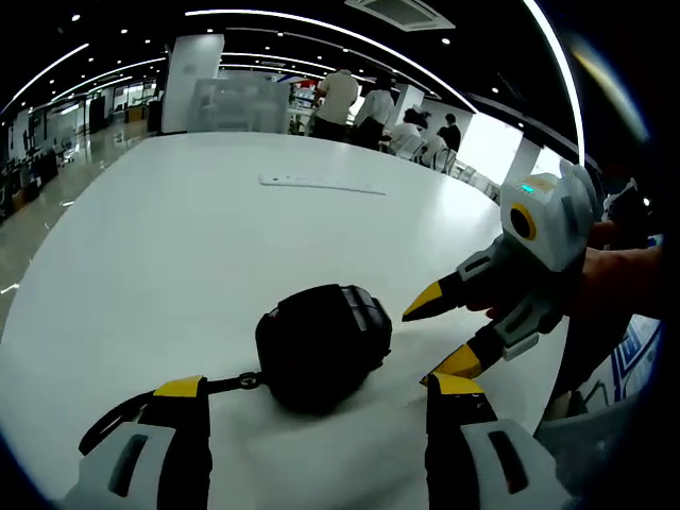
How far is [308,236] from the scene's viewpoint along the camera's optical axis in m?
0.30

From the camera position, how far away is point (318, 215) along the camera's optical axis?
0.35 m

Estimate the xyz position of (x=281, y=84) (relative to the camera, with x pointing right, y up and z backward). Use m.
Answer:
(-0.216, 0.882, -0.793)

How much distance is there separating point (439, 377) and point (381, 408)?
8.7cm

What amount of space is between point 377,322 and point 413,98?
6826 millimetres

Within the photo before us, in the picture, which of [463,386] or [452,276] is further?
[452,276]

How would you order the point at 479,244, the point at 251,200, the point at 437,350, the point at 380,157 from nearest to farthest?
1. the point at 437,350
2. the point at 251,200
3. the point at 479,244
4. the point at 380,157

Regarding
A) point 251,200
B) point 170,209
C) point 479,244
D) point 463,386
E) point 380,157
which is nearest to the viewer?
point 463,386

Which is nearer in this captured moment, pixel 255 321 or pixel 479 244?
pixel 255 321

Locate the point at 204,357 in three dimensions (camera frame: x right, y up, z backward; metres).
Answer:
(-0.096, -0.070, -0.150)

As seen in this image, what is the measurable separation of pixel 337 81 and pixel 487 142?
4.33 metres

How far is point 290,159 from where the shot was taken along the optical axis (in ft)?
1.80

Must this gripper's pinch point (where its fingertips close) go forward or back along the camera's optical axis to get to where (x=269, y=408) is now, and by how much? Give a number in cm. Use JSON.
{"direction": "forward", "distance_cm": 2.2}

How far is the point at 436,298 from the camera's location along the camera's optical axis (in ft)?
0.56

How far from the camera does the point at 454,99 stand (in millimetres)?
4079

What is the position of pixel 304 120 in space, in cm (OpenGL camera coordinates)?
(-36.5, 248.5, -317.3)

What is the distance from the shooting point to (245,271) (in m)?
0.23

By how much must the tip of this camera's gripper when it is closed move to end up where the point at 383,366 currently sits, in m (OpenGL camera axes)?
(0.048, -0.029, -0.070)

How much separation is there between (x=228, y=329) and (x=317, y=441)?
0.376 feet

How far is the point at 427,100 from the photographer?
4844 mm

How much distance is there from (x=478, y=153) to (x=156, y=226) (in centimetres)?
615.8

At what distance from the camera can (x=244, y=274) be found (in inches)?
8.80

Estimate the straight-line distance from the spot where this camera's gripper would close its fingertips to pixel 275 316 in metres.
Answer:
0.05

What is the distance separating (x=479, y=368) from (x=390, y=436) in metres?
0.09

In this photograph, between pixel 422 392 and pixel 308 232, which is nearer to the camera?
pixel 422 392

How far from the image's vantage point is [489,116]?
11.659ft

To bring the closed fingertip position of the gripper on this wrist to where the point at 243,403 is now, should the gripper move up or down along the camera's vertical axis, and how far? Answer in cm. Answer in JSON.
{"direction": "down", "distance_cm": 3.8}
